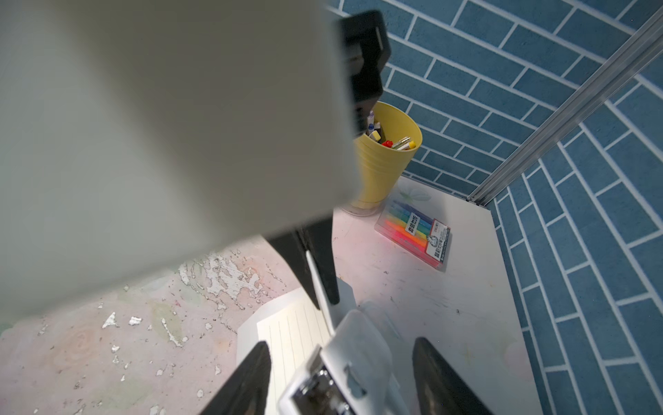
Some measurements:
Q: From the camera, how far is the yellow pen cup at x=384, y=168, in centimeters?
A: 34.7 centimeters
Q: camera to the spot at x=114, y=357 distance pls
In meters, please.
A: 0.250 meters
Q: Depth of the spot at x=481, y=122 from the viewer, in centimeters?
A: 49.7 centimeters
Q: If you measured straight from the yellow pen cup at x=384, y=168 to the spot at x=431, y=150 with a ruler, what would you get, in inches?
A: 11.0 inches
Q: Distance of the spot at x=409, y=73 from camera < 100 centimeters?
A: Yep
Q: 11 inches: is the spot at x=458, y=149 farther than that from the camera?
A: Yep
